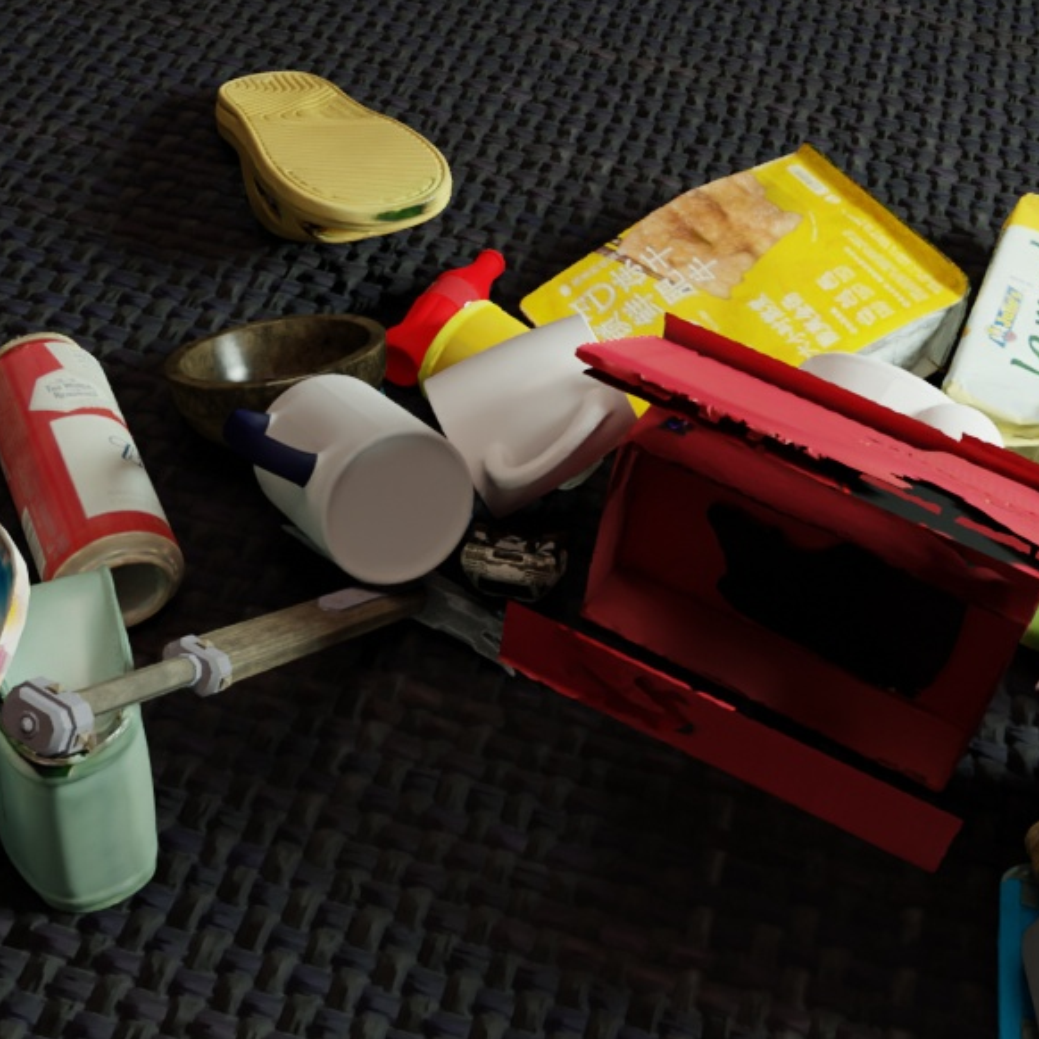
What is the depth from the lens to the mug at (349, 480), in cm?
80.1
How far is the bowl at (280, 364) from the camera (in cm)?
89.9
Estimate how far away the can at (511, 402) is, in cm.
92.3
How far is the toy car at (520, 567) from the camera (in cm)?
82.7
